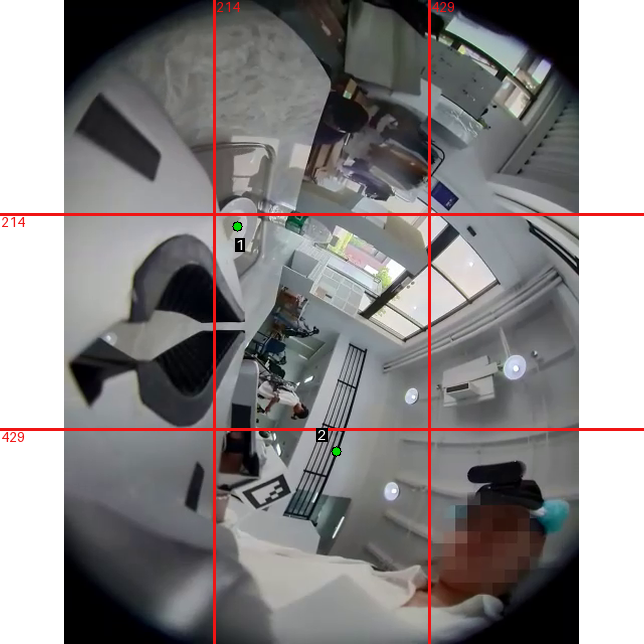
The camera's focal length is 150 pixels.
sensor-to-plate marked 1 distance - 0.27 metres
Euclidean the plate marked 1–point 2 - 5.45 metres
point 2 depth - 3.82 metres
